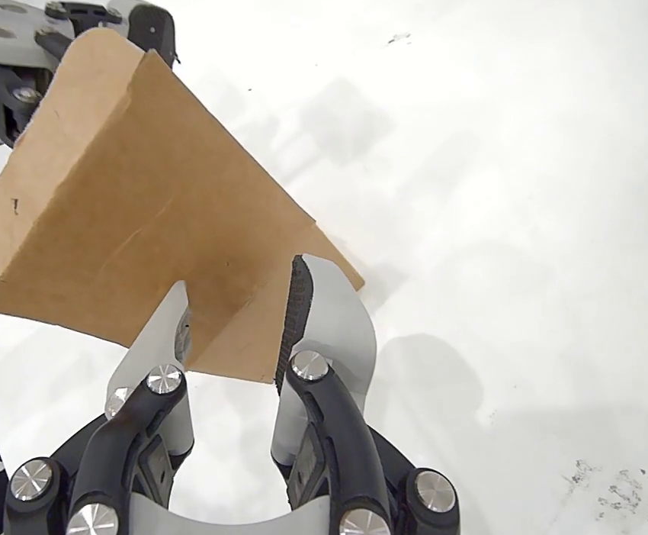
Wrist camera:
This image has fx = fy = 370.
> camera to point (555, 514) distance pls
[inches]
Around 6.0 inches.
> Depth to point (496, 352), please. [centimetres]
Around 18.0 centimetres.
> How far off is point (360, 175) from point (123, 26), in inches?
Around 6.1 inches.
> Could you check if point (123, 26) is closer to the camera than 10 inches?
Yes.
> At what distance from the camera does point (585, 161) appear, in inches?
Around 7.6 inches.
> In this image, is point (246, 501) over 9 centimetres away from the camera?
Yes.
